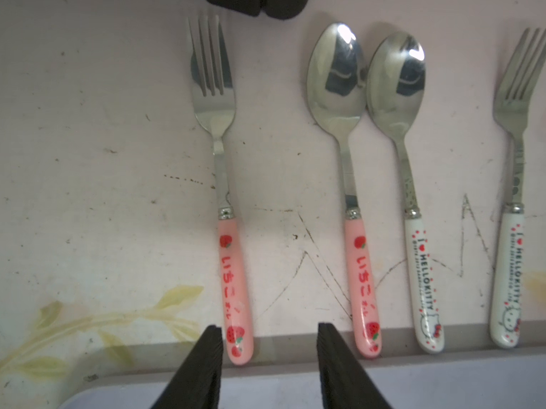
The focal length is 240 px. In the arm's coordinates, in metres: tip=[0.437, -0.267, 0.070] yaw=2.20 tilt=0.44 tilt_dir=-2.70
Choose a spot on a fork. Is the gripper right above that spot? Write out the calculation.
Fork: pixel (521, 77)
Where the gripper would land: (263, 286)
Gap right in the picture: about 0.159 m
Gap up in the picture: about 0.119 m
Picture right, in the arm's axes = (cos(yaw), sin(yaw)) = (cos(2.20), sin(2.20)) = (-0.589, 0.808)
Picture up, in the arm's axes = (-sin(yaw), cos(yaw)) = (-0.808, -0.589)
Move = gap right * picture right + gap up * picture up = 0.159 * (-0.589, 0.808) + 0.119 * (-0.808, -0.589) = (-0.190, 0.058) m
Goal = tip + move = (0.437, -0.267) + (-0.190, 0.058) = (0.247, -0.209) m
Length of the move = sqrt((-0.190)^2 + 0.058^2) = 0.199 m
Lined up (within 0.02 m)? 0.199 >= 0.02, so no
